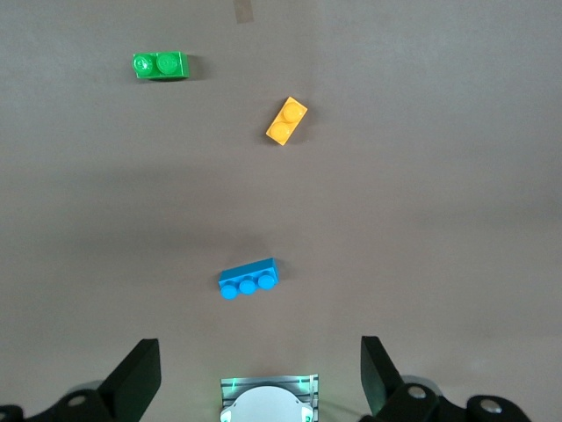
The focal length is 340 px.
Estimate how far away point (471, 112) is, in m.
0.523
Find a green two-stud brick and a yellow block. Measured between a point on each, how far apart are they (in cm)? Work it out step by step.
Green two-stud brick: pixel (159, 65), depth ≈ 44.3 cm
Yellow block: pixel (286, 122), depth ≈ 48.0 cm
Offset across the image ≈ 17.9 cm
Depth offset = 48.0 - 44.3 = 3.7 cm
Straight-line distance = sqrt(offset across the image^2 + depth offset^2) = sqrt(17.9^2 + 3.7^2) = 18.3 cm
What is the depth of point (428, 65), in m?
0.499
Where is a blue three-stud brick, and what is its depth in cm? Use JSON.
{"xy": [248, 280], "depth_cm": 55.0}
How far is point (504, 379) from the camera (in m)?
0.700
